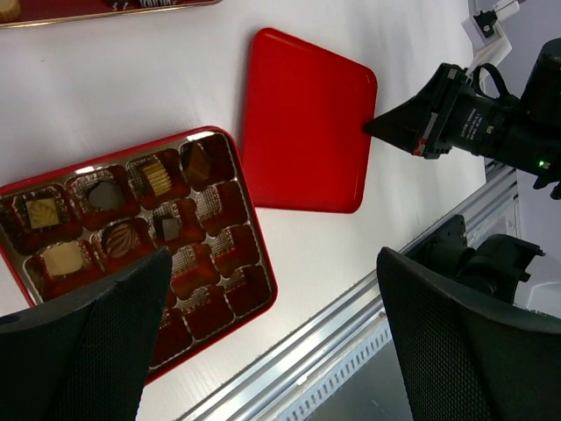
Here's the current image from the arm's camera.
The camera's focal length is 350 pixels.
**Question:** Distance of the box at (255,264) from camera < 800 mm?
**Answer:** Yes

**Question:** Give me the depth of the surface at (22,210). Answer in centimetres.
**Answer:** 25.3 cm

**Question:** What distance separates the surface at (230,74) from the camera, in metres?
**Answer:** 0.344 m

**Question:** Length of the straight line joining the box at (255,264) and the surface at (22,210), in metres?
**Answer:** 0.193 m

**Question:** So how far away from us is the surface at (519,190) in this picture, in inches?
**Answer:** 28.1 in

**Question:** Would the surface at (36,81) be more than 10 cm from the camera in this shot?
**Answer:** Yes

